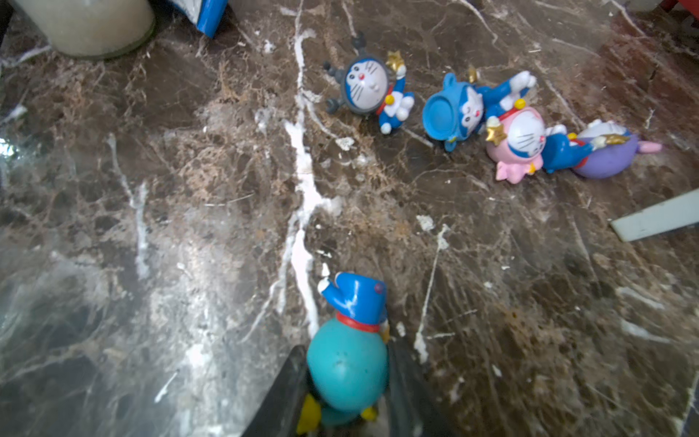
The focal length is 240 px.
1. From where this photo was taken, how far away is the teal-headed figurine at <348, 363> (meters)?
0.078 meters
